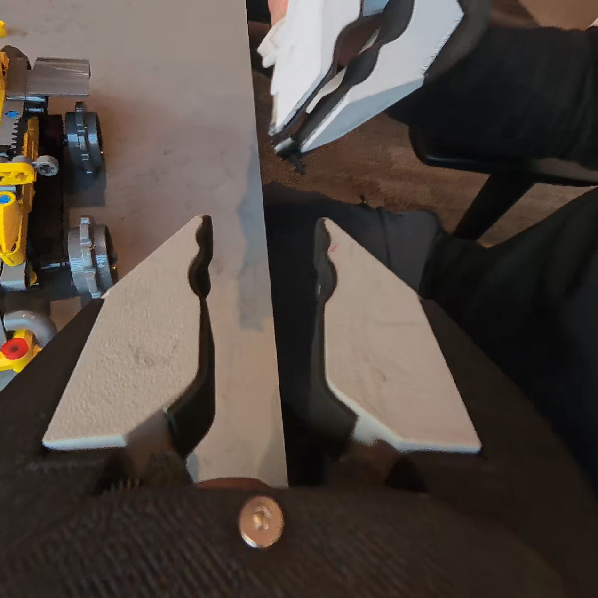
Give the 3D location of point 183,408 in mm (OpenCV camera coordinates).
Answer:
(-21, 19, 70)

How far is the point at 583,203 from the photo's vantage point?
0.283 meters

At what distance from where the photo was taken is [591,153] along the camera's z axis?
37.3 centimetres

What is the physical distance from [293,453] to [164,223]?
140 millimetres

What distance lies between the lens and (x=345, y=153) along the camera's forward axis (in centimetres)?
136.1

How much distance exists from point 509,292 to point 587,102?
0.692ft

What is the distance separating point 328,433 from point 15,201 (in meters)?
0.139

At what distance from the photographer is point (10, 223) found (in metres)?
0.129

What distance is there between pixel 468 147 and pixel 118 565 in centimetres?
44.5

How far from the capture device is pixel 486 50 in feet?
1.008

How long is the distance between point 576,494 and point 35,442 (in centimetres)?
8.5

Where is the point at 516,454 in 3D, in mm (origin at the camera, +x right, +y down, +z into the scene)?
(35, 24, 68)

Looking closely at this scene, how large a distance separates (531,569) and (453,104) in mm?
373

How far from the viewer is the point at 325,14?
0.117 metres

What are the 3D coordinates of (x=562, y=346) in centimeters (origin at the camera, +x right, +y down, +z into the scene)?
(14.7, 2.4, 23.4)

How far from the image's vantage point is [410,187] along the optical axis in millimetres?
1379

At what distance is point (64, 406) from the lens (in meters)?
0.067

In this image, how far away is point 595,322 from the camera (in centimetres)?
22.7
